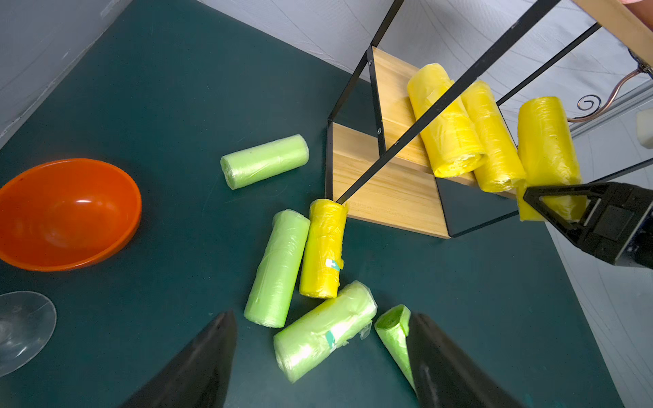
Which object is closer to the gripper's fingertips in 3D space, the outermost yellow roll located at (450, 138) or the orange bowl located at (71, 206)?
the outermost yellow roll
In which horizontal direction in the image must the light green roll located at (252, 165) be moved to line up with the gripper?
right
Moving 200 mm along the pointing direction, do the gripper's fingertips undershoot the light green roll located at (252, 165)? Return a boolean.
true
